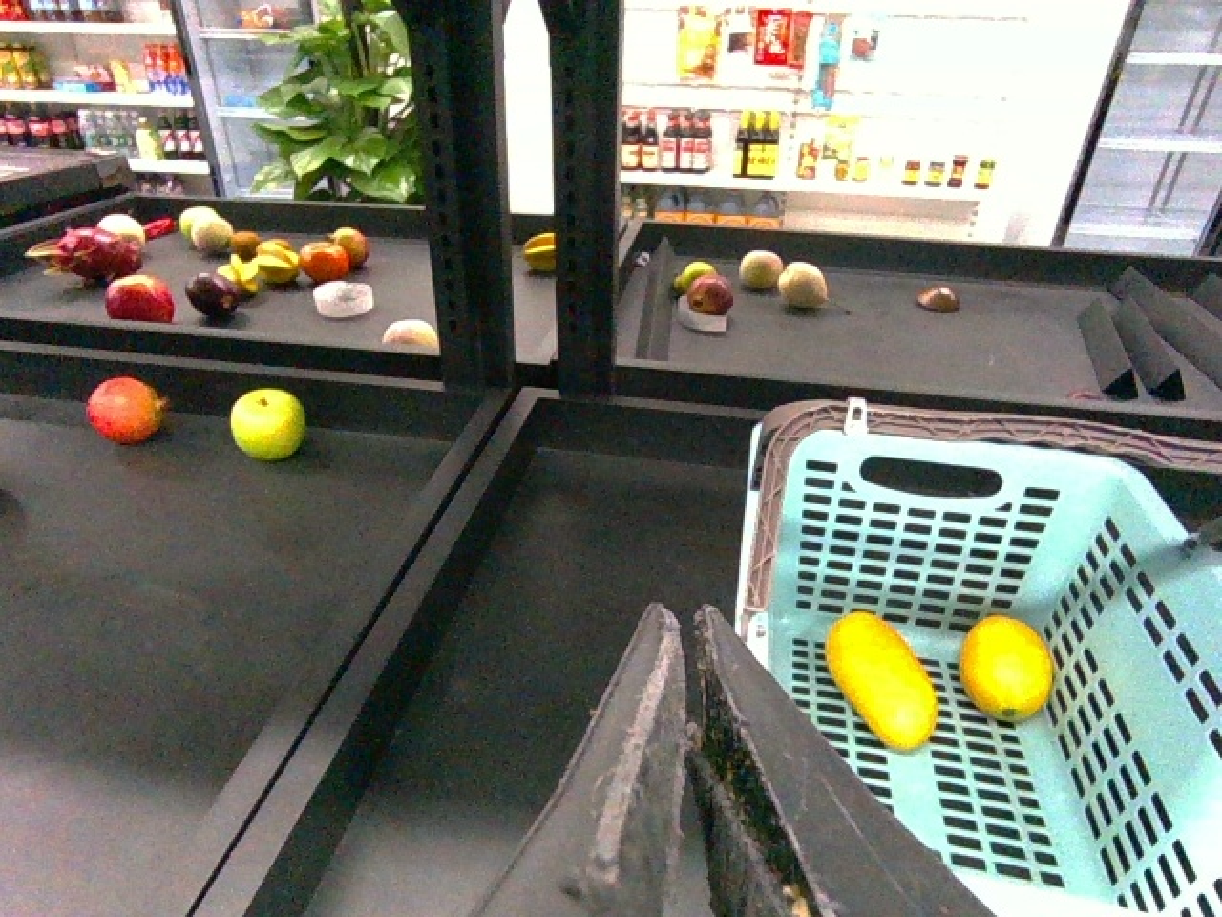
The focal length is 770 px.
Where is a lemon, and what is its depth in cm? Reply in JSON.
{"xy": [1007, 673], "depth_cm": 57.0}
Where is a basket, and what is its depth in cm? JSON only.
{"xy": [1093, 801], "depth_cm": 50.8}
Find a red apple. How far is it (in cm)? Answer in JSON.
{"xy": [138, 297], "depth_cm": 118.9}
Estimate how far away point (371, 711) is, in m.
0.531
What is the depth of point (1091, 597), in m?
0.560
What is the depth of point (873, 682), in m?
0.574
